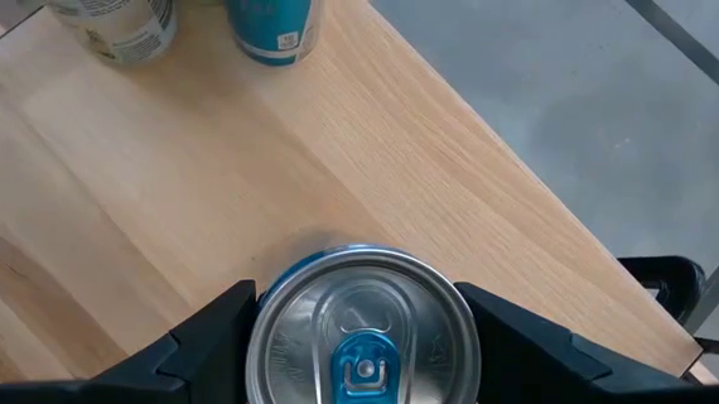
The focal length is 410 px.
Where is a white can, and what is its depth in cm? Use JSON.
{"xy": [124, 29], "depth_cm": 19.7}
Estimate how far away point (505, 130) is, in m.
1.263
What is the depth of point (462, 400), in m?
0.086
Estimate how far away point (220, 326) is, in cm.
7.6
